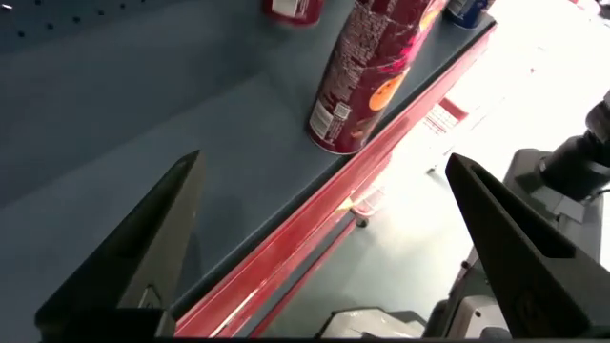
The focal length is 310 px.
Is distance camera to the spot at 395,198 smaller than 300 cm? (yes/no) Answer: Yes
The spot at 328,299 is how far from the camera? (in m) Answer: 1.205 m
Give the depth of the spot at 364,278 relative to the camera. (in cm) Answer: 129.3 cm
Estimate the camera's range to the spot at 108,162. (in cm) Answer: 25.9 cm
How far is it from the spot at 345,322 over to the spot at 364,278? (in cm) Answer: 30.9 cm
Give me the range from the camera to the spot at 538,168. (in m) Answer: 0.535 m
